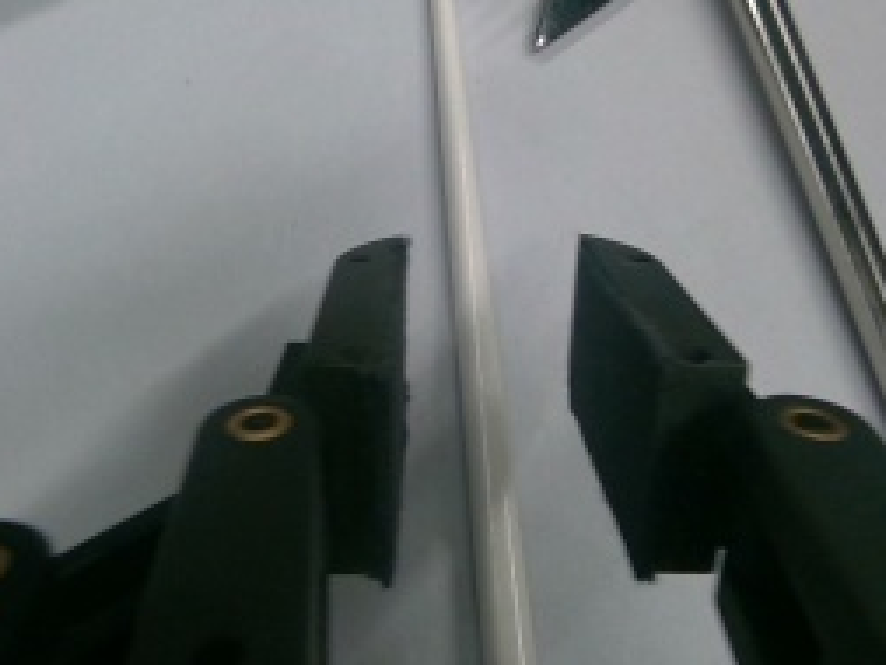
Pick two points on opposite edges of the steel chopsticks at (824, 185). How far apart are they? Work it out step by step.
Actual size ≈ 1.3 cm
Endpoints: (801, 194), (854, 174)
Apparent size = √((854 - 801)² + (194 - 174)²) = 57 px
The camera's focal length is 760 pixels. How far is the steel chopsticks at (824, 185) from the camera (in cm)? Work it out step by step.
Depth = focal length × actual size / apparent size = 760 × 1.3 / 57 = 17.3 cm
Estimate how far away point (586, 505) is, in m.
0.12
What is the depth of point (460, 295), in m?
0.14
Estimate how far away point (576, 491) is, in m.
0.12
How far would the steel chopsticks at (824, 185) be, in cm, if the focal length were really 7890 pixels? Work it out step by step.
Depth = focal length × actual size / apparent size = 7890 × 1.3 / 57 = 179.9 cm
